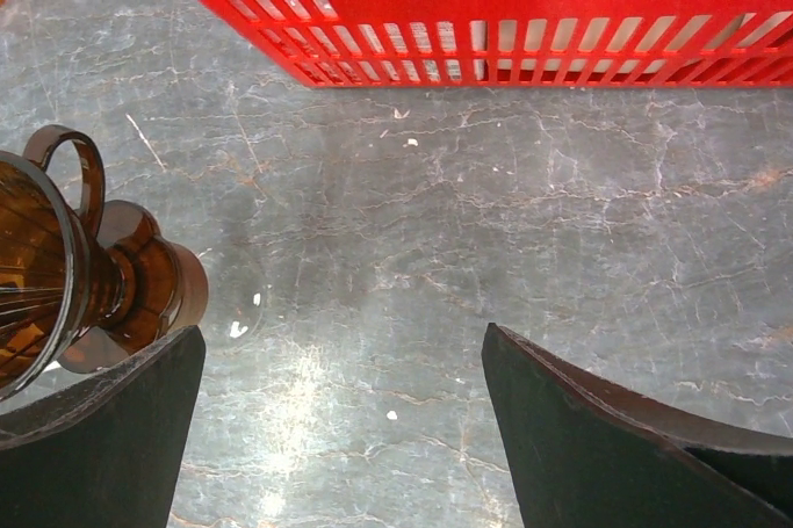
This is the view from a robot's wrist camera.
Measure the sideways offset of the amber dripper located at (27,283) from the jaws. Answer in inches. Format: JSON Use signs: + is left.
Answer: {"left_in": 6.4}
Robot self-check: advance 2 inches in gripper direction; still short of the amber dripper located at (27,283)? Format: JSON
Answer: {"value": true}
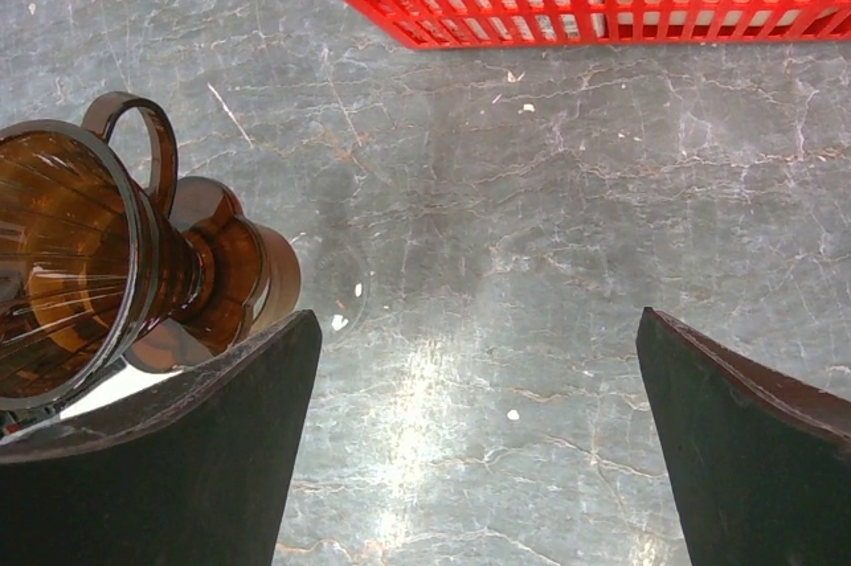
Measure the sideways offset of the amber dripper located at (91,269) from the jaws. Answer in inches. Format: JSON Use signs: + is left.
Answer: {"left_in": 7.0}
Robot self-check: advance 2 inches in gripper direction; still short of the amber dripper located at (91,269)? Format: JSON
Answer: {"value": true}
